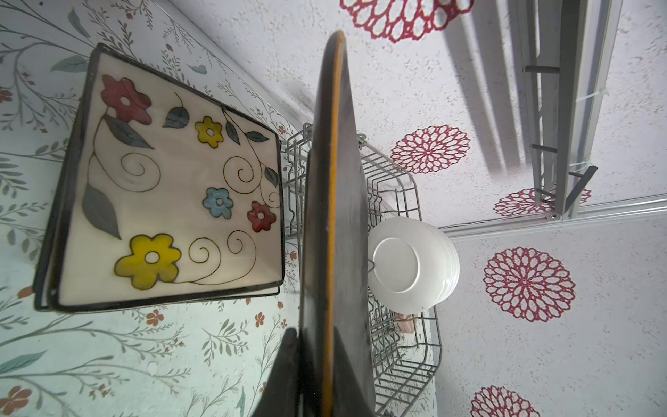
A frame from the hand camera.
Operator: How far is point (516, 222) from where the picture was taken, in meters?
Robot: 0.771 meters.
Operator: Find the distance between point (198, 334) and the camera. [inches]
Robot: 10.2 inches.
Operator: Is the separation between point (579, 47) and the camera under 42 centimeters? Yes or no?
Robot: Yes.
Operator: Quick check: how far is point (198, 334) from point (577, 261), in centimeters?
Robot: 97.3 centimeters.
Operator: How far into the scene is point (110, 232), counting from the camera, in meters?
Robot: 0.186 meters.
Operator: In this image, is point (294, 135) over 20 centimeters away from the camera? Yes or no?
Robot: Yes.
